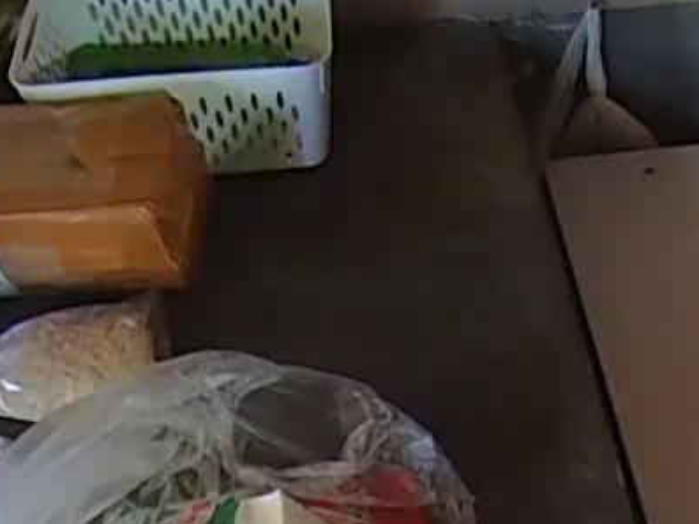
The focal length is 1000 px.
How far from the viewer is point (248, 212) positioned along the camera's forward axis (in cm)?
67.5

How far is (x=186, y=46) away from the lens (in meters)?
0.800

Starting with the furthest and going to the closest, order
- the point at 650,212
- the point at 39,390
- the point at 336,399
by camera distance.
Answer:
the point at 650,212, the point at 39,390, the point at 336,399

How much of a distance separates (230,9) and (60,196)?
0.864 feet

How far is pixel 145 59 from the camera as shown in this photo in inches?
31.58

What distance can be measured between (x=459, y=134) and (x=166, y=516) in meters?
0.350

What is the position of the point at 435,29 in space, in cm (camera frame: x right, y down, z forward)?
(6.6, -17.9, 77.6)

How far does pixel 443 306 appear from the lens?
601 mm

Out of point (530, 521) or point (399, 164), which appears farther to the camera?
point (399, 164)

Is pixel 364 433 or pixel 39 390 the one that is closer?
pixel 364 433

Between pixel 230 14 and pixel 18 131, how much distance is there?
0.227 meters

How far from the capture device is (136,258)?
0.589 metres

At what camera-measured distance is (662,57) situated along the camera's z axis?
845mm

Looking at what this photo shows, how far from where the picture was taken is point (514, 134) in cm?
72.2

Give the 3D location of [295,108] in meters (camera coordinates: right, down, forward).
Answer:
(-0.035, -0.102, 0.671)

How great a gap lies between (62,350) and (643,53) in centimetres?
53.4

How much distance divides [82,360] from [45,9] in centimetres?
32.1

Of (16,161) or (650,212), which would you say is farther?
(650,212)

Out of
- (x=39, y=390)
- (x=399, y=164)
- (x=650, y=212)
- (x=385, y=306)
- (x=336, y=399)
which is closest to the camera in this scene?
(x=336, y=399)

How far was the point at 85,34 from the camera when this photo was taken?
77.9 cm

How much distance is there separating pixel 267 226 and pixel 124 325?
0.127 meters

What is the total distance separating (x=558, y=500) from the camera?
51.3 cm

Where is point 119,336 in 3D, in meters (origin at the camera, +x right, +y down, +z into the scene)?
(-0.132, 0.043, 0.582)
